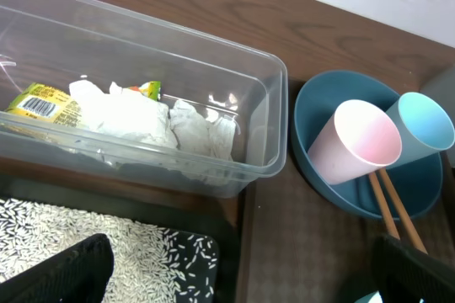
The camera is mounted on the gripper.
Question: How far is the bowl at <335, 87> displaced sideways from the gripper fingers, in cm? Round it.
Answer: Right 13 centimeters.

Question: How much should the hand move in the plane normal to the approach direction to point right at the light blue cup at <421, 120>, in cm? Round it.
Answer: Right 22 centimeters; down 4 centimeters.

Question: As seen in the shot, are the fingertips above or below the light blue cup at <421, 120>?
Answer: Below.

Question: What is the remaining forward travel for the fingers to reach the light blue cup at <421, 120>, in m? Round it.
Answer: 0.25 meters.

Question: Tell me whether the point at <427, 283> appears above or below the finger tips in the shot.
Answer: Below.

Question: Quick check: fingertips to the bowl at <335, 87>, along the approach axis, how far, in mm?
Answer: 307 millimeters.

